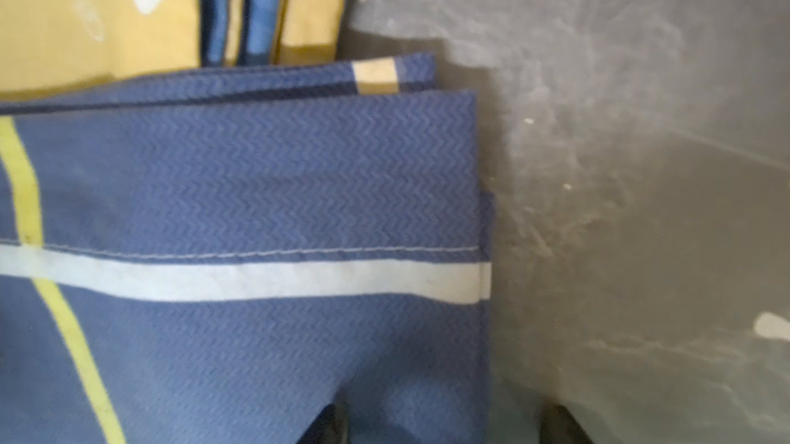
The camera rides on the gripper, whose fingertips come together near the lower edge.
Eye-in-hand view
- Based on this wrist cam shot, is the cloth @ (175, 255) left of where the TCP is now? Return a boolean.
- true
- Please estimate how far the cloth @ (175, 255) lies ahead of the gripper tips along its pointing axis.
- 1.0 cm
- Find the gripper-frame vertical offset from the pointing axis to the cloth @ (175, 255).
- up 4.0 cm
